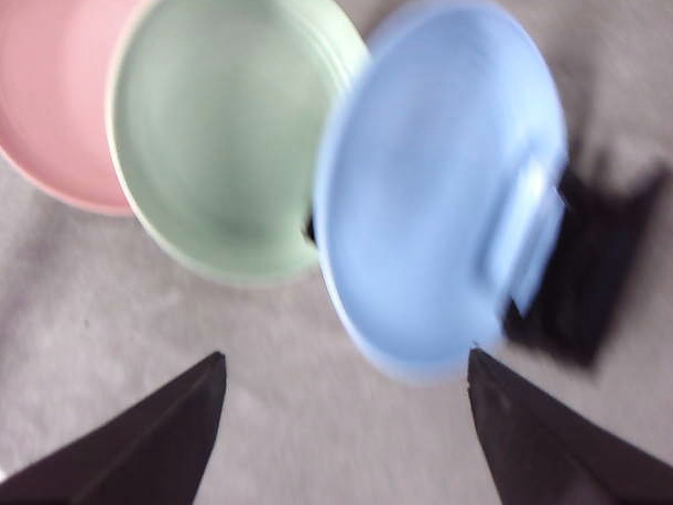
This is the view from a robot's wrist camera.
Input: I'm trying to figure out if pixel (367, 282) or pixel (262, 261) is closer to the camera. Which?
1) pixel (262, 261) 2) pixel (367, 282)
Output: 2) pixel (367, 282)
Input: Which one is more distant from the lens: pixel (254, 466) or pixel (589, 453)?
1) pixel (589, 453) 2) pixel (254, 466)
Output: 2) pixel (254, 466)
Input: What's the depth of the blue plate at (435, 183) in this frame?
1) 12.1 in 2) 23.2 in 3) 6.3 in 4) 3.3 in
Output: 1) 12.1 in
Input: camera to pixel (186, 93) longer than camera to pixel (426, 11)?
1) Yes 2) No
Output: 1) Yes
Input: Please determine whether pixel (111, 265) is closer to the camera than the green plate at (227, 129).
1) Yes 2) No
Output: 2) No
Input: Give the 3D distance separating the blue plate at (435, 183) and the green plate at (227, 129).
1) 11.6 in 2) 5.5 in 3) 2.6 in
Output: 2) 5.5 in
